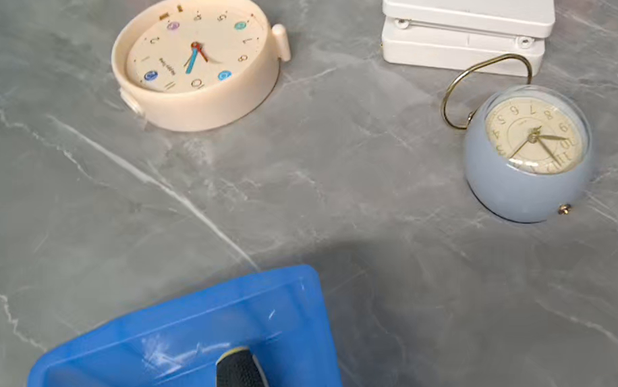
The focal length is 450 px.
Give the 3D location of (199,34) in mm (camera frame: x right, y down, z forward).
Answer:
(-87, -127, 405)

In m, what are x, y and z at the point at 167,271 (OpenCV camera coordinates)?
(-0.086, 0.046, 0.326)

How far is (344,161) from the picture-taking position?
0.34 meters

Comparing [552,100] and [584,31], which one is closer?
[552,100]

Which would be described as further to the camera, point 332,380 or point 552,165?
point 552,165

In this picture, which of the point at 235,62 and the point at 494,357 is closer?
the point at 494,357

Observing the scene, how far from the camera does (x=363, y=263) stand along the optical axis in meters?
0.30

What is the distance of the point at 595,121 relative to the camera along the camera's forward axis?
0.32 m

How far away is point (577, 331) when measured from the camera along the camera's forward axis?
248 millimetres

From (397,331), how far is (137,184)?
0.22 m

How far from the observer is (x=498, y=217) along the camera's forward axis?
11.66 inches

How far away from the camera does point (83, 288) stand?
0.33 metres

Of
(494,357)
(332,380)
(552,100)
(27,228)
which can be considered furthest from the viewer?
(27,228)

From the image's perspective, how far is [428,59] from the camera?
37.1cm

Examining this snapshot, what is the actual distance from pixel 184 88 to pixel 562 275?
0.30 m

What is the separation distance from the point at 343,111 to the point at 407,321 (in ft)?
0.56

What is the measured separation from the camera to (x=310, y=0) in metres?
0.45

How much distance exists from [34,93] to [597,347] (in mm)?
471

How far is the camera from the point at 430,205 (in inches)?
12.27

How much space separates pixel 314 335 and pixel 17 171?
28.7cm

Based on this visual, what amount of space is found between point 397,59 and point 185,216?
0.20 meters

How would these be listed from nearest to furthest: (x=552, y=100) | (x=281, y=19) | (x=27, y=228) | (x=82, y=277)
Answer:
(x=552, y=100), (x=82, y=277), (x=27, y=228), (x=281, y=19)

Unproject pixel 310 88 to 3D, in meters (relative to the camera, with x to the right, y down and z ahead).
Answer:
(0.005, -0.085, 0.392)
